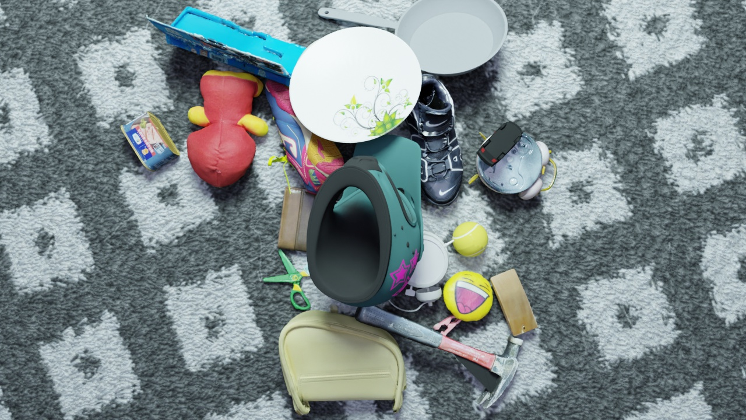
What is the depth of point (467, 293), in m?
0.972
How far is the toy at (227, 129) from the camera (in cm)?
97.9
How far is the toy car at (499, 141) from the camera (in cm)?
94.8
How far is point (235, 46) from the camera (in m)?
0.924
